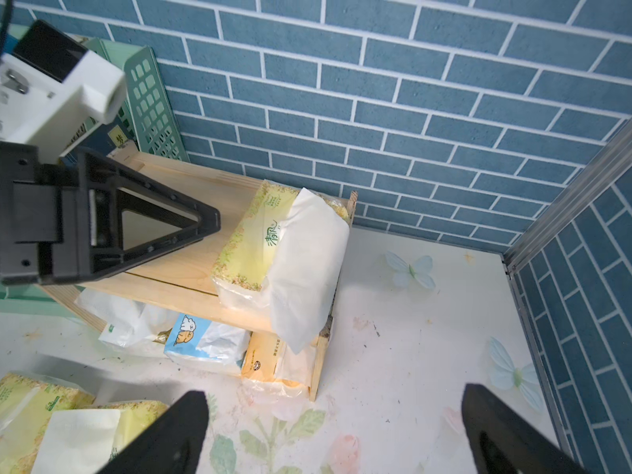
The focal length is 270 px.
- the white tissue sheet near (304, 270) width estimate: 57 mm.
